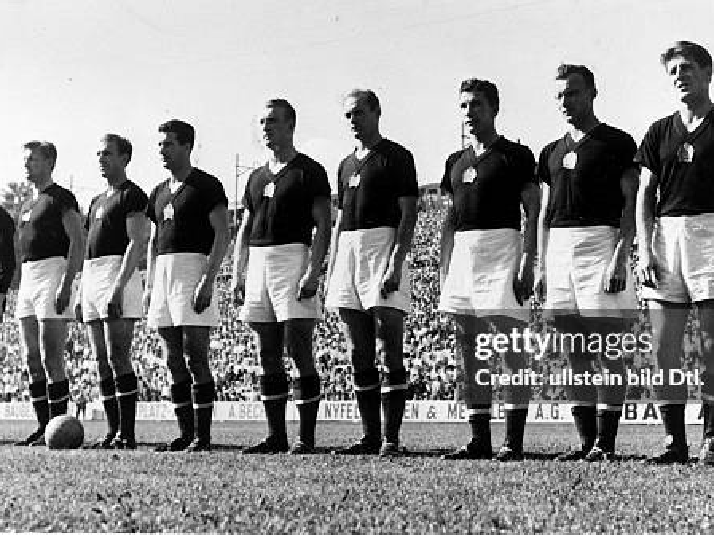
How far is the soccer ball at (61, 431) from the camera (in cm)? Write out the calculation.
Opposite edges: (44, 432), (85, 432)
True size ~ 24.9 cm
Size in the image = 85 - 44 = 41 px
Focal length ~ 1050 px
Distance = focal length * true size / size in the image = 1050 * 24.9 / 41 = 637.7 cm
